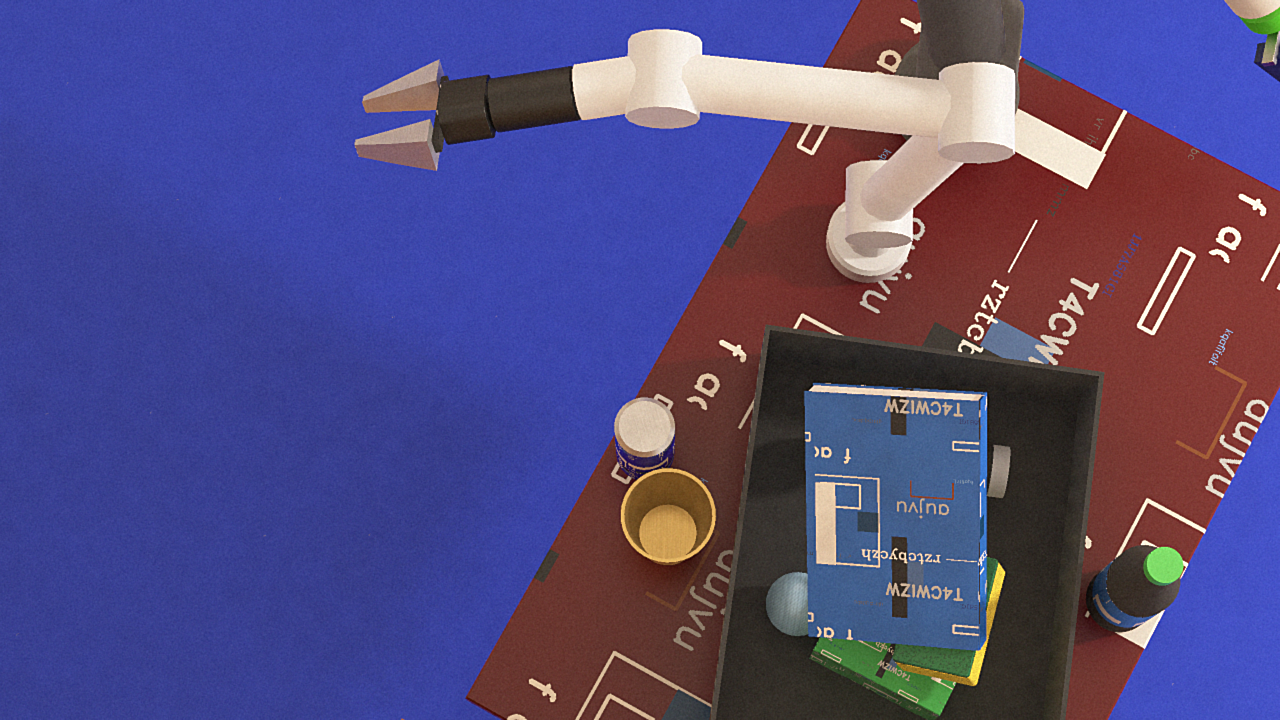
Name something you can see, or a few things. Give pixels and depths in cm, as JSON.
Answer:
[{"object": "cup", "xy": [668, 515], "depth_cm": 248.1}, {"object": "book", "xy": [896, 515], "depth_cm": 231.3}]

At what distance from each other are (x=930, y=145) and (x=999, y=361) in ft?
0.93

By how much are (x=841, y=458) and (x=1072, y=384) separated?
0.25 m

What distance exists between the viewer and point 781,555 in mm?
2474

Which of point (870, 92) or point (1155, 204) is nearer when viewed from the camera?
point (870, 92)

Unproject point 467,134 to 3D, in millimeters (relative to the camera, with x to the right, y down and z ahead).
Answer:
(-139, -182, 2198)

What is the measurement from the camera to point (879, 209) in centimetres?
235.1

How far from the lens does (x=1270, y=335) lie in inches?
99.07

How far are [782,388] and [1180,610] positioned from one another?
2.665 ft

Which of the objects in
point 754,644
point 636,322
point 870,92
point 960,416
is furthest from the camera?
point 636,322

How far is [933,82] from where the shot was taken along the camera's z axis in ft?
6.98

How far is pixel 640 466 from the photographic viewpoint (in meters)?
2.41

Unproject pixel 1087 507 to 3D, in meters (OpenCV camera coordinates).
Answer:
(0.389, 0.128, 2.363)

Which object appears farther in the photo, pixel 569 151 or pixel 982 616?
pixel 569 151

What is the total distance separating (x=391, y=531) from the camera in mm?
3129

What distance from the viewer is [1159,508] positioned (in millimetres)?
2483

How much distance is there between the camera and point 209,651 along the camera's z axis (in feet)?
10.18

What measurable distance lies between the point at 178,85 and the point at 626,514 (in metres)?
1.11
